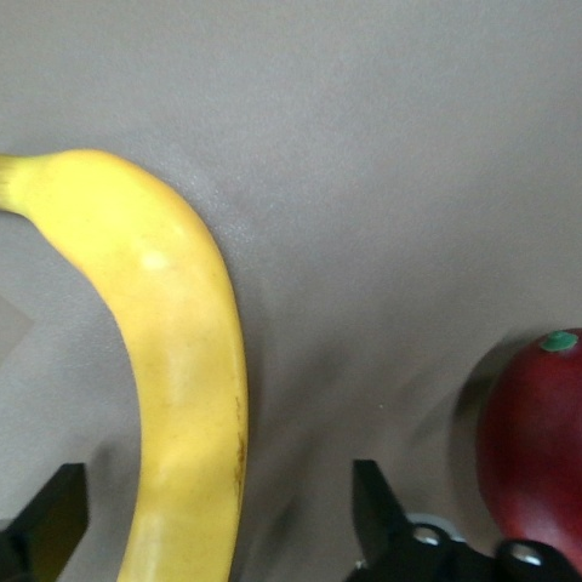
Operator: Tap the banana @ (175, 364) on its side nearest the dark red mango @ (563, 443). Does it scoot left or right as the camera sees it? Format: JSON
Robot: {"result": "left"}
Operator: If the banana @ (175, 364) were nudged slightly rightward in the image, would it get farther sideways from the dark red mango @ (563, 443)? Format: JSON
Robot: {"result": "no"}
